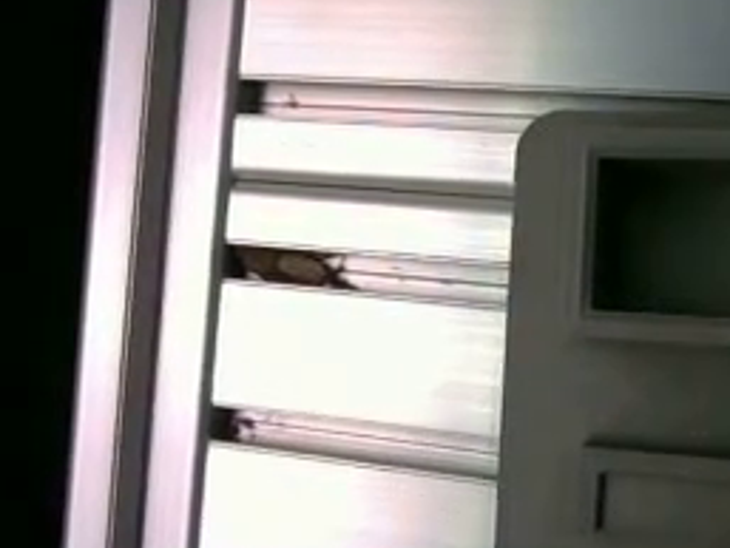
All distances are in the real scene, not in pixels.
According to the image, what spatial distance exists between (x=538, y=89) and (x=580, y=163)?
20 mm

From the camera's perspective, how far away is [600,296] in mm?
225

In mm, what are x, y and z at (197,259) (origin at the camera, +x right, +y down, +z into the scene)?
(-37, -3, 244)

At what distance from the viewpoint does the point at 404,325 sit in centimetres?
24.0

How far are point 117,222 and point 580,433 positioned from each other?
0.351ft

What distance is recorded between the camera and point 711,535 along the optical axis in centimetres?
21.8

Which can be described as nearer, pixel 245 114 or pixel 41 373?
pixel 245 114

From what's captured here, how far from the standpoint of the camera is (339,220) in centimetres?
24.3

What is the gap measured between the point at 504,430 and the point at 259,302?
0.194ft

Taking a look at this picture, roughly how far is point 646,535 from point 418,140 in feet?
0.30

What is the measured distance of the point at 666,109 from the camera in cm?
23.2

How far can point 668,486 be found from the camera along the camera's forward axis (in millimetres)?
219

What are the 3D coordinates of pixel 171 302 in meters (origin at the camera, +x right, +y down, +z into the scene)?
(-0.043, 0.006, 0.246)

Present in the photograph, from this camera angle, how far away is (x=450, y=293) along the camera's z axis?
0.24 meters

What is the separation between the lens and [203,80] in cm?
24.4

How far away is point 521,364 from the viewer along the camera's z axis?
0.23 m

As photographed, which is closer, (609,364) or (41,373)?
(609,364)

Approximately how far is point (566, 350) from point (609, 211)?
0.03 metres

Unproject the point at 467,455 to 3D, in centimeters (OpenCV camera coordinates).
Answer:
(2.1, 3.8, 23.9)

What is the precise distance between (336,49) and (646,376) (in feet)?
0.31

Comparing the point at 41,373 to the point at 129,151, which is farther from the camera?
the point at 41,373
